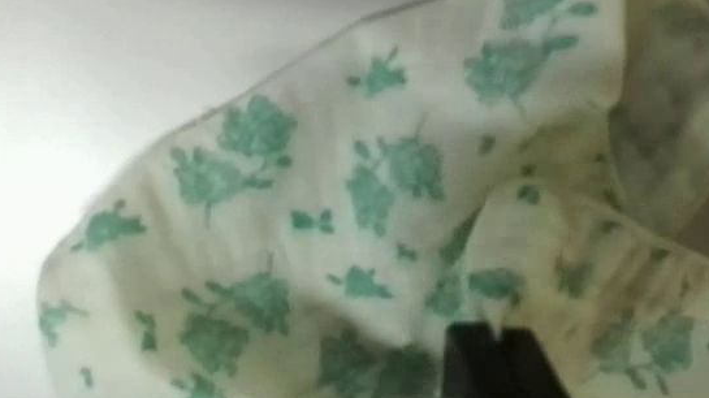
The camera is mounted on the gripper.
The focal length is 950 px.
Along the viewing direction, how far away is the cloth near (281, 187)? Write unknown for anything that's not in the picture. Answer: Approx. 19.1 cm.
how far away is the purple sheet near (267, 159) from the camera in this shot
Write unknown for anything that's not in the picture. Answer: unknown
